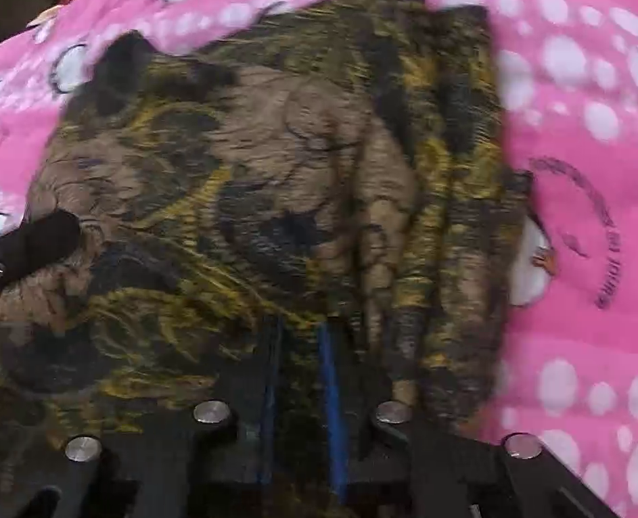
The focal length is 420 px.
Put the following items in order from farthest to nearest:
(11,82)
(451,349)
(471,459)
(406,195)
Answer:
(11,82) > (406,195) > (451,349) > (471,459)

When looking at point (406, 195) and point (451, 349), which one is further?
point (406, 195)

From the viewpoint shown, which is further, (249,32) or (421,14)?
(249,32)

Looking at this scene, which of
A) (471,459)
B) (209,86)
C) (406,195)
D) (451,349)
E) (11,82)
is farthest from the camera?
(11,82)

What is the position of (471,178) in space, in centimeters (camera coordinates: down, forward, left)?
(-2.4, 12.2, -4.7)

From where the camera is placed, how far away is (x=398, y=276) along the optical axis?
0.117 meters

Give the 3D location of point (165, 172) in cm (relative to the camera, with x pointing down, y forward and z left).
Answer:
(-3.2, 15.0, 5.8)

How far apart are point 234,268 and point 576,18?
155 millimetres

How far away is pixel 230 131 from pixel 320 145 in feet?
0.128

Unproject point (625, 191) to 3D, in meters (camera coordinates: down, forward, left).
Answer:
(-0.020, 0.111, -0.103)

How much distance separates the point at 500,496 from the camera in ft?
0.216

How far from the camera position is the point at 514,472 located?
66mm

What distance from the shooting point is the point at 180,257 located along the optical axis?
0.128 metres

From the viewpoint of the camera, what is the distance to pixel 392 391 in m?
0.095

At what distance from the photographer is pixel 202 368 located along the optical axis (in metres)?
0.116

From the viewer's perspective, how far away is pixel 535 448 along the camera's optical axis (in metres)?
0.070

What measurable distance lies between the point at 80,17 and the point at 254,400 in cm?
33.9

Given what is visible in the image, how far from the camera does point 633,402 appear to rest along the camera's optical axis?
91 mm

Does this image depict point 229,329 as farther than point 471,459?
Yes

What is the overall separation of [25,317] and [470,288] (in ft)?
0.498

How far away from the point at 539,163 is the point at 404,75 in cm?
5.7

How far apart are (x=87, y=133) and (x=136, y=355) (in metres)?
0.124

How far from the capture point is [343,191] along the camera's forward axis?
0.413 feet
